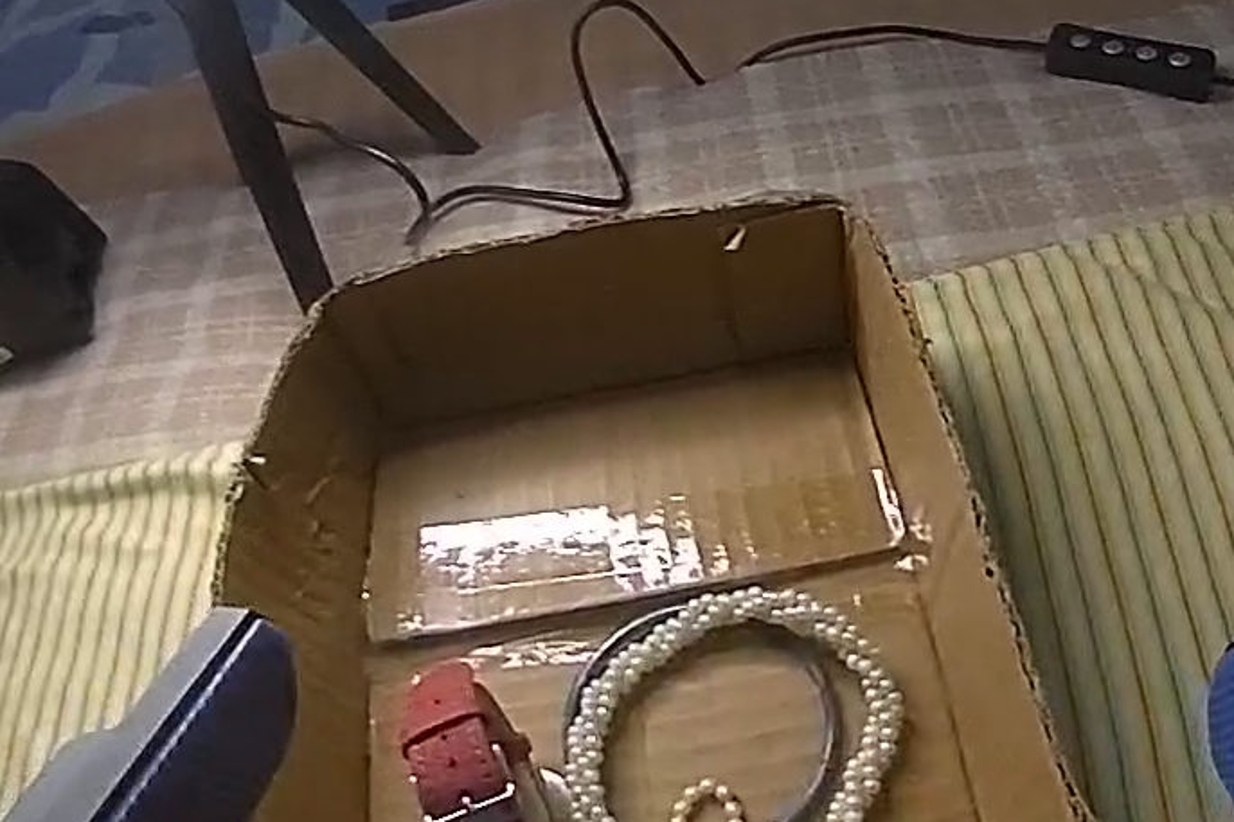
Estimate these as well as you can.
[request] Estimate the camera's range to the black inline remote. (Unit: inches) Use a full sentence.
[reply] The estimated depth of the black inline remote from the camera is 16 inches.
